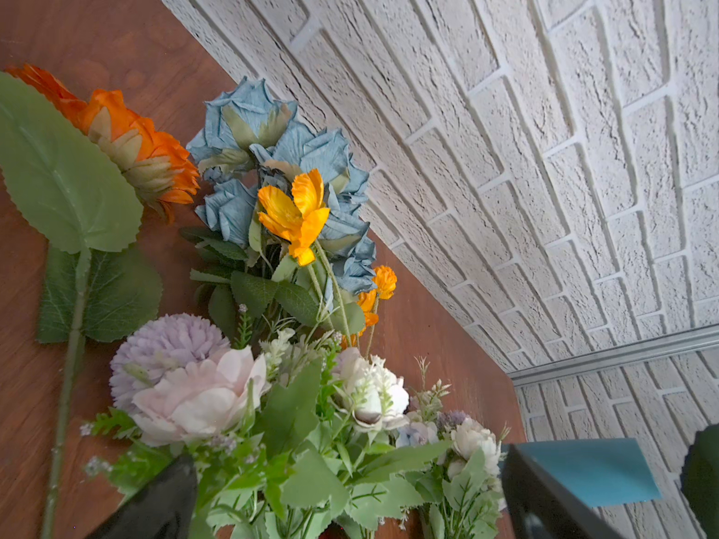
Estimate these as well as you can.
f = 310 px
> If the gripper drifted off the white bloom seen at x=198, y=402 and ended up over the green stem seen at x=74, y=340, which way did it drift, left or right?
left
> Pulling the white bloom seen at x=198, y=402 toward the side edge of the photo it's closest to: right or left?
left
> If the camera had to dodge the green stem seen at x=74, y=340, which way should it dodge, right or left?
right
